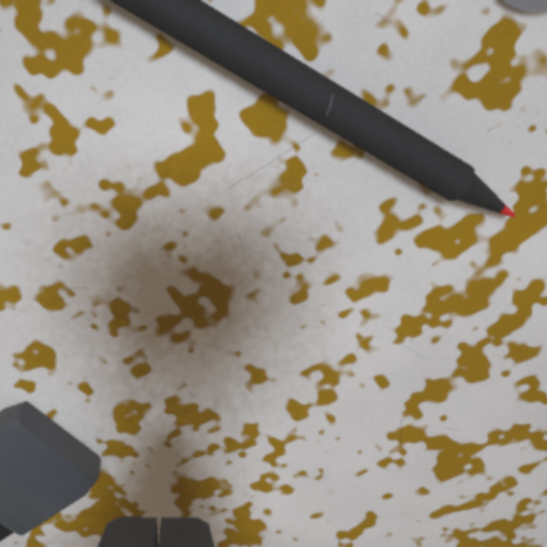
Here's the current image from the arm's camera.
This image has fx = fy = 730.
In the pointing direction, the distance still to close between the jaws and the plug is 5.7 cm.
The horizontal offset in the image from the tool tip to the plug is 4.2 cm left.
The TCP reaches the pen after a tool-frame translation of 2.5 cm right, 4.4 cm up and 6.0 cm forward.
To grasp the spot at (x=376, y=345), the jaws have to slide right.
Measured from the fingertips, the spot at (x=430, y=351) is 9.3 cm away.
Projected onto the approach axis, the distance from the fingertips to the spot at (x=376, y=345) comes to 6.9 cm.
